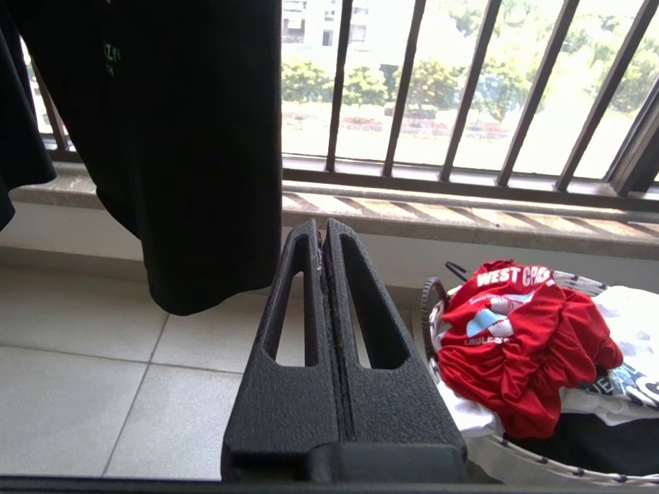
Can the hand, opened 0.37 metres, get around the red garment at [526, 342]? True or false?
=> True
camera to the white cloth at [657, 388] distance pls
[meters]
=> 0.56 metres
Calculate the distance from the white cloth at [657, 388] to the red garment at [526, 342]. [meters]
=> 0.20 metres
